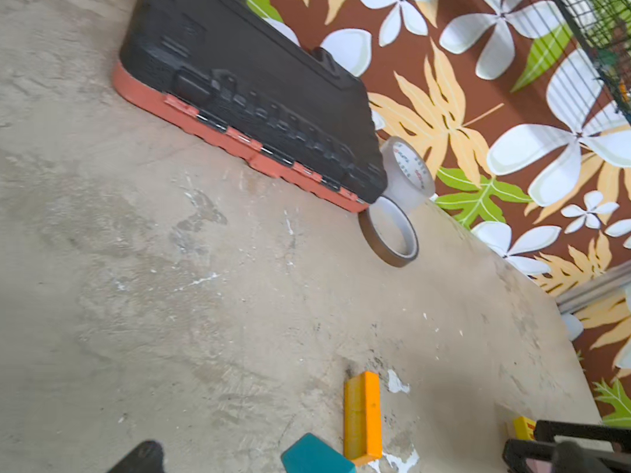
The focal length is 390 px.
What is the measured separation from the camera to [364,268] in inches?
16.60

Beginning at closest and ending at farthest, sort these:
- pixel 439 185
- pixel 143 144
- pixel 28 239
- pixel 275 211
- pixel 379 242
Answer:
pixel 28 239 → pixel 143 144 → pixel 275 211 → pixel 379 242 → pixel 439 185

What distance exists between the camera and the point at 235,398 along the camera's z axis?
0.262m

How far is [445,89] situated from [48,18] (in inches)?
17.51

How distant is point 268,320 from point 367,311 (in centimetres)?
11.8

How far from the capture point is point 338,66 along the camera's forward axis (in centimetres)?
49.5

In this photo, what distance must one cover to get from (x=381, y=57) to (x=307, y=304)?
34.5 centimetres

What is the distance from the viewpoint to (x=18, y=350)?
20.8 cm

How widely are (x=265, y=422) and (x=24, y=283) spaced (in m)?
0.157

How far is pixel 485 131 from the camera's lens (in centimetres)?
58.2

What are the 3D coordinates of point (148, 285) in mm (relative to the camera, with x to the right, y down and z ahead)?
(-105, 30, 264)

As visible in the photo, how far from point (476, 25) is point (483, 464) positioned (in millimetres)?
479

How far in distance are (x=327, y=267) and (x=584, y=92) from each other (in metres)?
0.457

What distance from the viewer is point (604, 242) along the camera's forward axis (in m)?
0.723

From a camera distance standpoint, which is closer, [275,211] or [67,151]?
[67,151]

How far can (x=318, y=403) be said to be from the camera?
0.297 m

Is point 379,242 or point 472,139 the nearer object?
point 379,242

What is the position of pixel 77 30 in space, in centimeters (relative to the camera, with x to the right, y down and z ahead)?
(-18.6, -15.2, 33.6)

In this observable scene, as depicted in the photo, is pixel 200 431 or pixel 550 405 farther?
pixel 550 405

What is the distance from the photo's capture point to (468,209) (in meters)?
0.691

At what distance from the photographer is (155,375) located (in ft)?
0.787

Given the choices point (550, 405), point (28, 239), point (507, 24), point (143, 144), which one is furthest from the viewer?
point (550, 405)

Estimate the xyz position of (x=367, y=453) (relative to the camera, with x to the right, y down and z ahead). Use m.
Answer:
(0.038, 0.142, 0.268)
